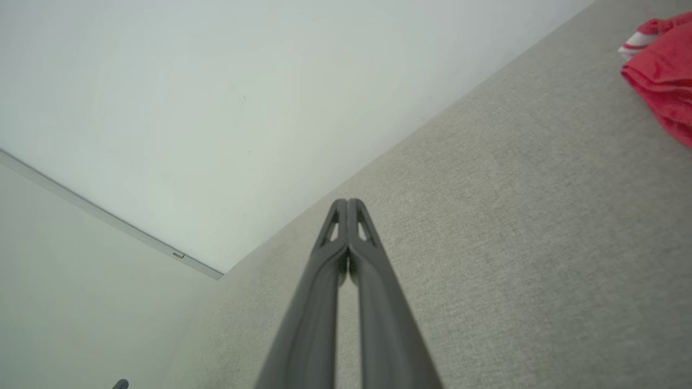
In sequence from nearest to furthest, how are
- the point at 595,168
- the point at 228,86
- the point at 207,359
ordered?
the point at 595,168 < the point at 207,359 < the point at 228,86

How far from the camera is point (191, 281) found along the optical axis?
3.110 ft

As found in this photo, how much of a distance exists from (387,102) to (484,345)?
505 millimetres

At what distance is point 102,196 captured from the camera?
2.770 ft

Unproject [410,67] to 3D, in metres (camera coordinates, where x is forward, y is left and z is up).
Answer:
(0.535, -0.133, 0.250)

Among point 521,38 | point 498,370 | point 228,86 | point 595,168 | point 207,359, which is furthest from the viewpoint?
point 228,86

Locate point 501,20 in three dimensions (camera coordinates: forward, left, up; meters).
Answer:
(0.474, -0.289, 0.313)

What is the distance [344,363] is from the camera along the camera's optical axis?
0.769 feet

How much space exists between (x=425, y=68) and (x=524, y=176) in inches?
15.37

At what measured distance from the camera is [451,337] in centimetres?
18.5

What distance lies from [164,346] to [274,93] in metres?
0.836

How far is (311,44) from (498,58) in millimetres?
370

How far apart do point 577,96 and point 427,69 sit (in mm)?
340

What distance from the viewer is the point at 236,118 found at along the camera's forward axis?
2.082ft

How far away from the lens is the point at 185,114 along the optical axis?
64.2 centimetres

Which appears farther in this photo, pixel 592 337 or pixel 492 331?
pixel 492 331

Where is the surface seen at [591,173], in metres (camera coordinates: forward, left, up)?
(0.185, -0.178, 0.012)

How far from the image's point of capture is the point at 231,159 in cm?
70.4

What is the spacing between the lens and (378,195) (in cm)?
37.1

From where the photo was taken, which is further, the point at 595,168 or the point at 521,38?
the point at 521,38

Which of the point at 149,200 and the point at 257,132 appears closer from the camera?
the point at 257,132

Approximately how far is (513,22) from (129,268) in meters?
1.210

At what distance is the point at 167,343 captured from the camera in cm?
80.1
